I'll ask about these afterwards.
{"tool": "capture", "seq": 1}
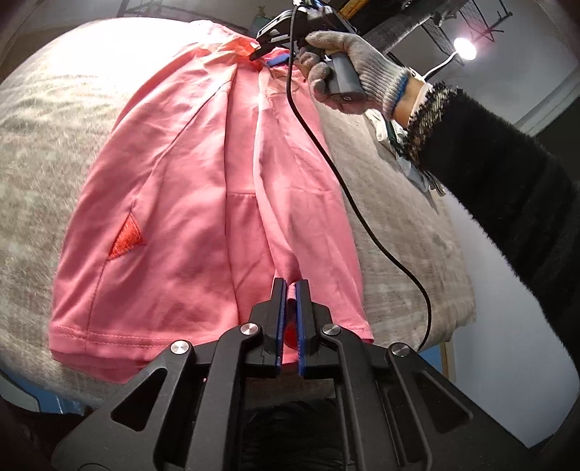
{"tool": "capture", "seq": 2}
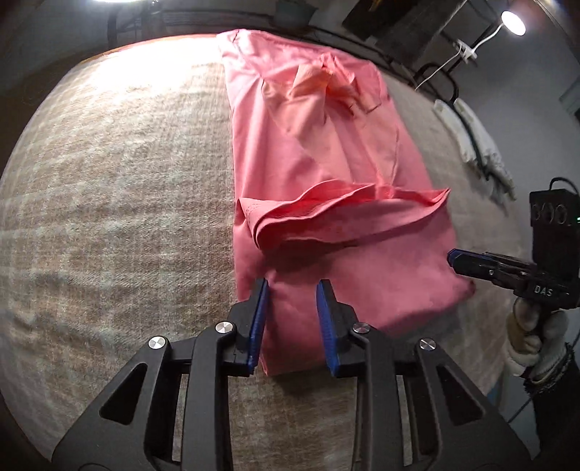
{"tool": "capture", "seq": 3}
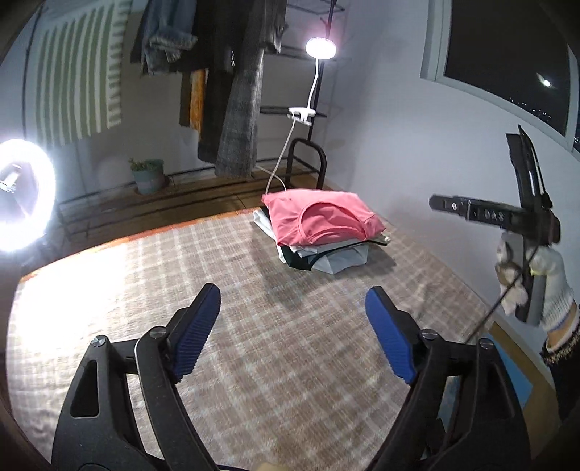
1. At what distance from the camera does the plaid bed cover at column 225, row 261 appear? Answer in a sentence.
The distance from the camera to the plaid bed cover at column 225, row 261 is 488 millimeters.
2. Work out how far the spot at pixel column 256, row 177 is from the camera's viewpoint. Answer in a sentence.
Along the camera's viewing axis, the spot at pixel column 256, row 177 is 1116 millimeters out.
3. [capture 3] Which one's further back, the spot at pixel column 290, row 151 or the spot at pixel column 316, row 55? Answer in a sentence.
Measured from the camera, the farther of the spot at pixel column 290, row 151 and the spot at pixel column 316, row 55 is the spot at pixel column 290, row 151.
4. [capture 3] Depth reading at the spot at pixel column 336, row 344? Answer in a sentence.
The z-distance from the camera to the spot at pixel column 336, row 344 is 361 millimeters.
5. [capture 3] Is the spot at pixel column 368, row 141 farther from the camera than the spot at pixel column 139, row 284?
Yes.
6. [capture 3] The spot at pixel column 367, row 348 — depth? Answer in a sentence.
The estimated depth of the spot at pixel column 367, row 348 from the camera is 356 millimeters.
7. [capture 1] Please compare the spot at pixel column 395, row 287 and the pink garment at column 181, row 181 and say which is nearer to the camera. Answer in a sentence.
For the spot at pixel column 395, row 287 versus the pink garment at column 181, row 181, closer to the camera is the pink garment at column 181, row 181.
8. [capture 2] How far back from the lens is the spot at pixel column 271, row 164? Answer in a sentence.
The picture puts the spot at pixel column 271, row 164 at a depth of 173 millimeters.
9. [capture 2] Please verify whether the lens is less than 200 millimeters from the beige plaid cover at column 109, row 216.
Yes.
